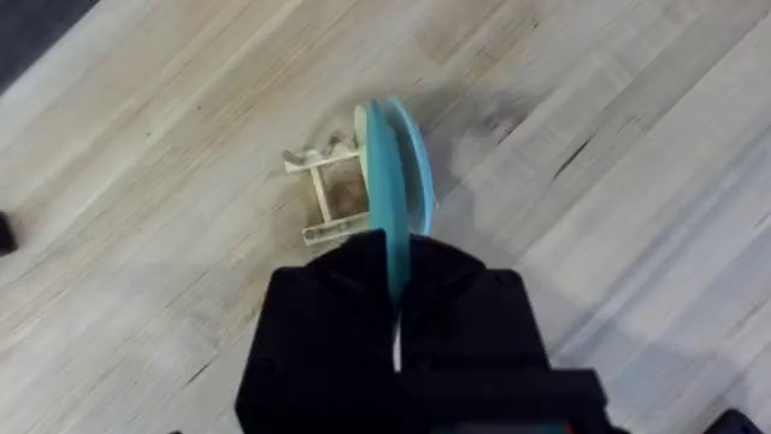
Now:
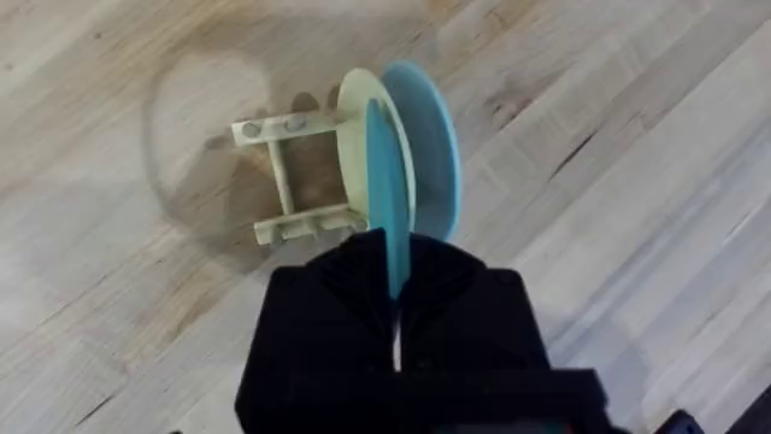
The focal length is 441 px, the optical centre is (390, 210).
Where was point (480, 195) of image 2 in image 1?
[486, 200]
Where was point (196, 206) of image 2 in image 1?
[263, 220]
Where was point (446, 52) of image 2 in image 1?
[445, 87]
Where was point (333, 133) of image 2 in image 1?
[357, 157]
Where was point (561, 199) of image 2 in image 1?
[565, 199]
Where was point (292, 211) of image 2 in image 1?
[329, 219]
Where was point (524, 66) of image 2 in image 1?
[515, 90]
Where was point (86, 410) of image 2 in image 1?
[191, 374]
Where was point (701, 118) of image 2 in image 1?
[704, 115]
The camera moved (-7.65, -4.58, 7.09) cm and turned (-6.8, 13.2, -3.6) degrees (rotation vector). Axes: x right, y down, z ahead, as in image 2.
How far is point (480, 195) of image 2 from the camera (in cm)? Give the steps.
In image 1: (486, 200)
Lens distortion: small
With the camera's turn undone = (486, 200) rotated by (6.8, -13.2, 3.6) degrees = (385, 151)
Disparity in x = 385 - 480 = -95 px
Pixels from centre = 385 - 390 = -5 px
Depth = (focal length * move right - pixels from centre * move ahead) / disparity = (441 * (-7.65) - (-5) * 7.09) / (-95) = (-3373.65 - (-35.45)) / (-95) = -3338.2 / (-95) = 35.1 cm
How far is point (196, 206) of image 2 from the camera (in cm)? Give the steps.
In image 1: (263, 220)
Lens distortion: small
With the camera's turn undone = (263, 220) rotated by (6.8, -13.2, 3.6) degrees = (143, 153)
Disparity in x = 143 - 196 = -53 px
Pixels from centre = 143 - 390 = -247 px
Depth = (focal length * move right - pixels from centre * move ahead) / disparity = (441 * (-7.65) - (-247) * 7.09) / (-53) = (-3373.65 - (-1751.23)) / (-53) = -1622.42 / (-53) = 30.6 cm
